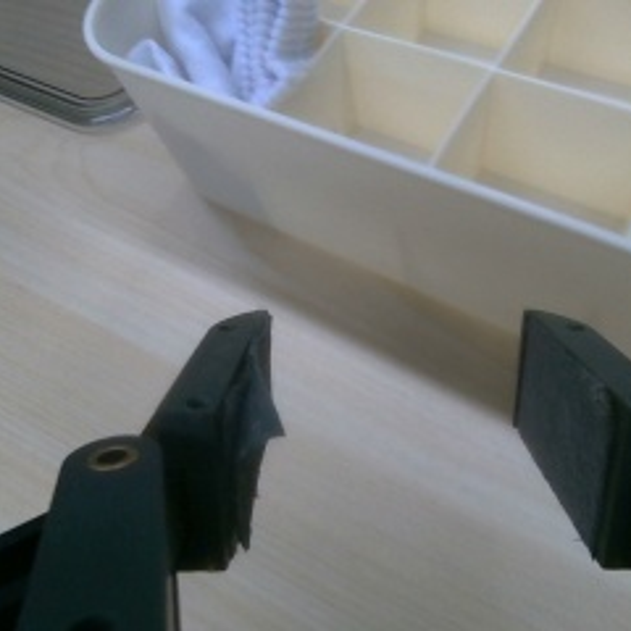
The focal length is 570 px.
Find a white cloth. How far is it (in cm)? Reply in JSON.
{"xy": [237, 46], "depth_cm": 19.4}
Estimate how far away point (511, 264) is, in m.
0.152
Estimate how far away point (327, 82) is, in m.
0.207
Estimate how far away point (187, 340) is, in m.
0.212
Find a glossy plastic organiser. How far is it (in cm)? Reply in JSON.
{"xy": [606, 161], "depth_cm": 19.1}
